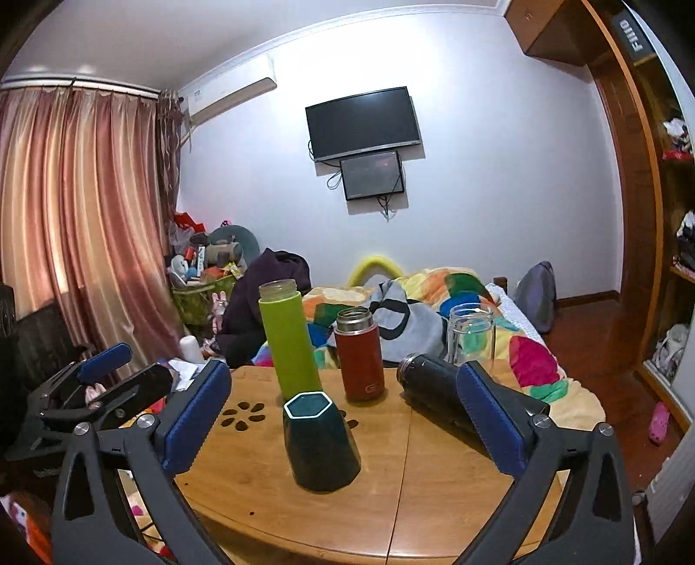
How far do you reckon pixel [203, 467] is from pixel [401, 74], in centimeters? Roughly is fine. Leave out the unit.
217

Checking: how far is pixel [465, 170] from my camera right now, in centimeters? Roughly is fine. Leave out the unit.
153

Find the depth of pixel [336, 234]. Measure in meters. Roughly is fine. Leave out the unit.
1.89

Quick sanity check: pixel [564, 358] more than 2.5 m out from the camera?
no

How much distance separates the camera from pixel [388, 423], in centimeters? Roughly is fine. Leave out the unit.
30

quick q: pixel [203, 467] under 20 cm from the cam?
no

